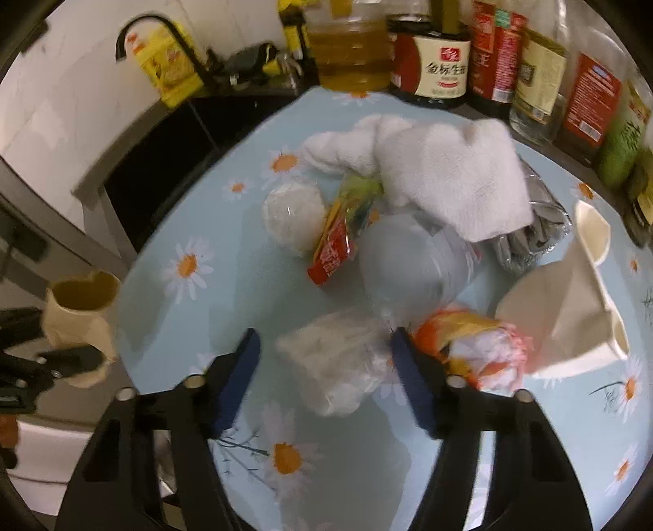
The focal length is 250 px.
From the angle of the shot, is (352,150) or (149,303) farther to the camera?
(149,303)

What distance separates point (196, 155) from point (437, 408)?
0.72 meters

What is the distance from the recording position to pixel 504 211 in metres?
0.09

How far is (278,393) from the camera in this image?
142mm

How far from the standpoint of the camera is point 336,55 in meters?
0.23

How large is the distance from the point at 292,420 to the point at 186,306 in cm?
12.4

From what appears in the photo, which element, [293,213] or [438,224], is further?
[293,213]

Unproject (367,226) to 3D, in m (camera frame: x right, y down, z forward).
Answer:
(0.024, -0.024, 0.134)

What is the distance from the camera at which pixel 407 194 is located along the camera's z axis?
4.48 inches

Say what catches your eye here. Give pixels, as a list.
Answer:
- crumpled clear plastic bag (339, 359)

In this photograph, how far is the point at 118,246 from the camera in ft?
0.82

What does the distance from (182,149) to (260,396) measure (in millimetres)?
642

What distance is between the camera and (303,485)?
11.2cm

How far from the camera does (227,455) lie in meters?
0.13

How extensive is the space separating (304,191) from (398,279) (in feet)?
0.25

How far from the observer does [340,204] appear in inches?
5.41

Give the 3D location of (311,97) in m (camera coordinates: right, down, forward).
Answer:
(-0.017, -0.240, 0.286)

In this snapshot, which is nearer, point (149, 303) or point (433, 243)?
point (433, 243)
